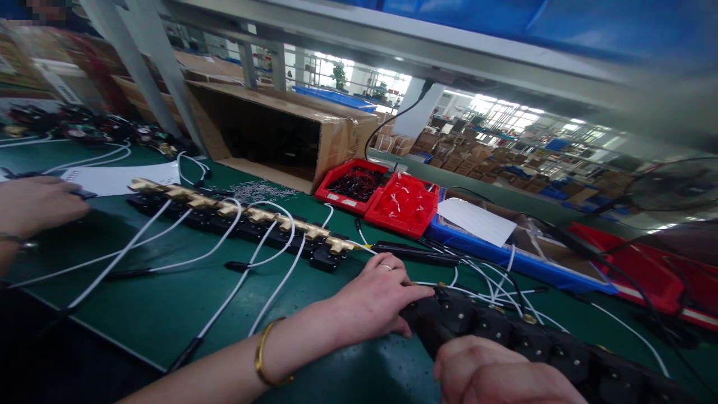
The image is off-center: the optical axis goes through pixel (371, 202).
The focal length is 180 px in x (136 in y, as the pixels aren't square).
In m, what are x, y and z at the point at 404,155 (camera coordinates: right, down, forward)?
(0.492, -0.932, 2.647)

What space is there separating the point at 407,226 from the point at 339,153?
330 millimetres

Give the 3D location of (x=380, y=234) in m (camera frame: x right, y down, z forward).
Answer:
(0.023, 0.111, 0.452)

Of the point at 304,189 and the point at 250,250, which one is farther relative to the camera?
the point at 304,189

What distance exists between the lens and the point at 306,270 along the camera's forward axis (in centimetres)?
32.4

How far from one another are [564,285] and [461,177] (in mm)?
853

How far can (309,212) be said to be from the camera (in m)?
0.424

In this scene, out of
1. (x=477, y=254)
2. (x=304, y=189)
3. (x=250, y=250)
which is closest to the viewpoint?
(x=250, y=250)

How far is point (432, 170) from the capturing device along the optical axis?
106.3 cm

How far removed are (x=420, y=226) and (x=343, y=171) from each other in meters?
0.301

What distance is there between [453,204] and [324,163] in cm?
41.4

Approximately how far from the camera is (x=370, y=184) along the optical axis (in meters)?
0.551

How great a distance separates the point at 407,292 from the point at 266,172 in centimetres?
59.1

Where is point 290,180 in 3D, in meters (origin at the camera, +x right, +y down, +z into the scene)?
(-0.260, -0.090, 0.564)

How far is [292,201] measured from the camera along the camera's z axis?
19.00 inches

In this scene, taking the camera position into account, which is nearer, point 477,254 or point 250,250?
point 250,250

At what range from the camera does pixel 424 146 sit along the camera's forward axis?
3.672 meters

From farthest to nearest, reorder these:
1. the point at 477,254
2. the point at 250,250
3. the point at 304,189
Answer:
1. the point at 304,189
2. the point at 477,254
3. the point at 250,250

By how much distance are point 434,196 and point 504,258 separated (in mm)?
259

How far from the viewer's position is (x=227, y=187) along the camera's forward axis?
1.548 ft

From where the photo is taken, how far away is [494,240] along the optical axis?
0.420 meters

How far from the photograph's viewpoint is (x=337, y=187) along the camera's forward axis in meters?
0.504
